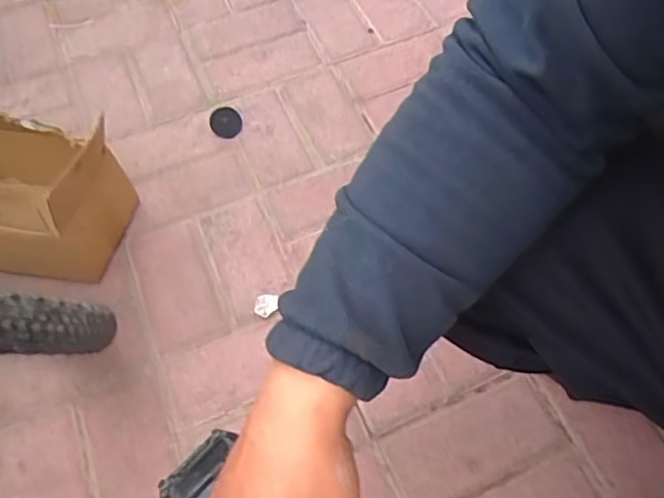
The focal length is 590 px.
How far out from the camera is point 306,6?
3.511 ft

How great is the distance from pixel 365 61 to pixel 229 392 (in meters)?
0.583

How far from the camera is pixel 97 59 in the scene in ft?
3.398

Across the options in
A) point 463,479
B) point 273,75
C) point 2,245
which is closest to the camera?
point 463,479

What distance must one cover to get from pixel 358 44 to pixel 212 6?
273mm

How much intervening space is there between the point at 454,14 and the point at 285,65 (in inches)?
11.91

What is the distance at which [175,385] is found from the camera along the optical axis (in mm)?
719

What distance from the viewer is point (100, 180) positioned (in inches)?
30.04

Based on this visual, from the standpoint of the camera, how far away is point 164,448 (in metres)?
0.661

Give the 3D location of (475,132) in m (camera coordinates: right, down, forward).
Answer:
(0.078, -0.063, 0.313)

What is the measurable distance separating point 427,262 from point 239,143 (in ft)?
2.138

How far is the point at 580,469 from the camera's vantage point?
24.29 inches

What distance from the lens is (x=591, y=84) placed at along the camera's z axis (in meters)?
0.282

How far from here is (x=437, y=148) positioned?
317mm

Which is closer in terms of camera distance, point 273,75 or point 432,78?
point 432,78

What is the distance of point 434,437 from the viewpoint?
2.146 ft

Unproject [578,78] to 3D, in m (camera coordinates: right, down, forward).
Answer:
(0.122, -0.084, 0.283)

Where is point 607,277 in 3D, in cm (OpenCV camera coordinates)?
(18.4, 1.9, 37.4)

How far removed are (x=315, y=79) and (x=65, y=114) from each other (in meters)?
0.387

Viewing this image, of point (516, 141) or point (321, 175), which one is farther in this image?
point (321, 175)

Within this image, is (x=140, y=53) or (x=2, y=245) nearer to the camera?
(x=2, y=245)

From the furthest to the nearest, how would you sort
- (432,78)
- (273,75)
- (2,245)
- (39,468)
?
(273,75) > (2,245) > (39,468) > (432,78)

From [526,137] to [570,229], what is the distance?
8.6 centimetres
